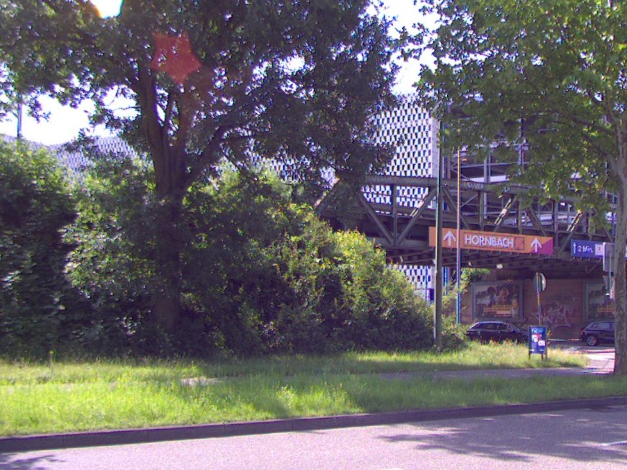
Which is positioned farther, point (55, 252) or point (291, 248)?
point (291, 248)

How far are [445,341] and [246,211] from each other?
9.21 m

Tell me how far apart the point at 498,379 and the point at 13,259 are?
1557cm

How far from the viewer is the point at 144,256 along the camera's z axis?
21.4m

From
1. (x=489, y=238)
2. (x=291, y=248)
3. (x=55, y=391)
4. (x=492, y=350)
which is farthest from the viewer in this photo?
(x=489, y=238)

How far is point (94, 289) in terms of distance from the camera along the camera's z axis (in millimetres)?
20603

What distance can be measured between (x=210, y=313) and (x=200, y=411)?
1318cm

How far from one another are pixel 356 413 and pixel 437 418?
1244 mm

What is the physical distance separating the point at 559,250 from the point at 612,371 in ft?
88.9

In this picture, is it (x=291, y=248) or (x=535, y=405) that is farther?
(x=291, y=248)

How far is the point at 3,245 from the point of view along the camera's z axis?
23.1 m

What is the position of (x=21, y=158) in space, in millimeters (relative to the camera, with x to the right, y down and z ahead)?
(-9872, -2449, 24586)

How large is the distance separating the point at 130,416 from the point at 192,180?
14.8m

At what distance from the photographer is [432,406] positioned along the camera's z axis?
422 inches

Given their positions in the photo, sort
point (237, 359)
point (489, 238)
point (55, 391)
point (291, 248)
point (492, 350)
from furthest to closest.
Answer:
point (489, 238) → point (291, 248) → point (492, 350) → point (237, 359) → point (55, 391)

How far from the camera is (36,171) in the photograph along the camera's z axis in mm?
24139

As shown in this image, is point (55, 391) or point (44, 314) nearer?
point (55, 391)

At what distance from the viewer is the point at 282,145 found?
66.3 ft

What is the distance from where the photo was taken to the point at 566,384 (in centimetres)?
1292

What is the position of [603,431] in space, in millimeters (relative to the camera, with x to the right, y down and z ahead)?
(3894, 2523, 8701)

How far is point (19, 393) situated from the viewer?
984 centimetres

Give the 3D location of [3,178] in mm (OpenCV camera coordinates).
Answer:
(-10362, -1762, 24285)

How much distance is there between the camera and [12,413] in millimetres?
8698
